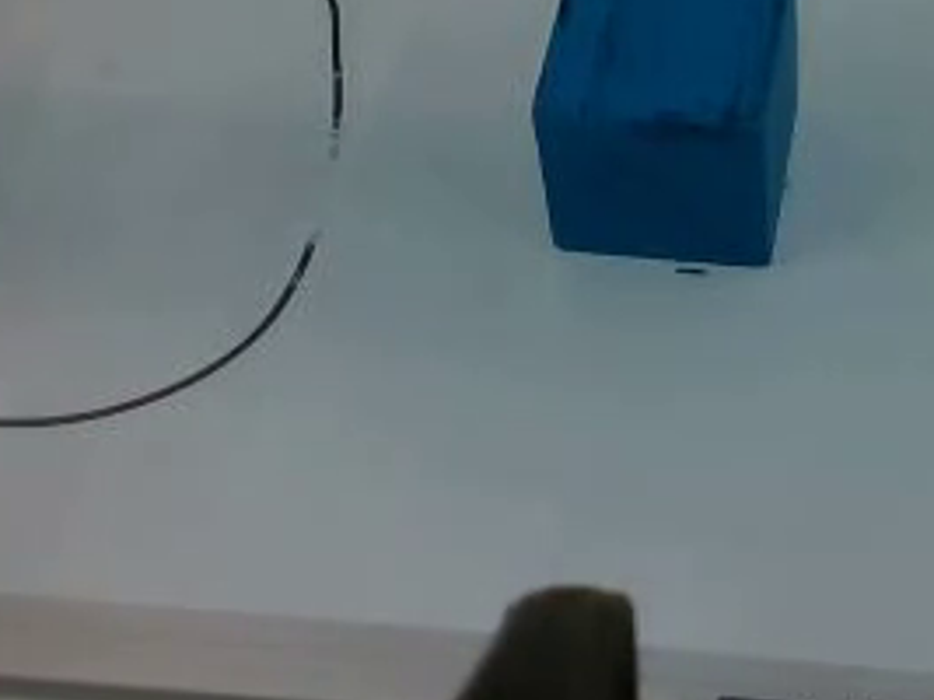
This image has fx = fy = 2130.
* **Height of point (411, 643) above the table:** 0 cm
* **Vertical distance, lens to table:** 37 cm
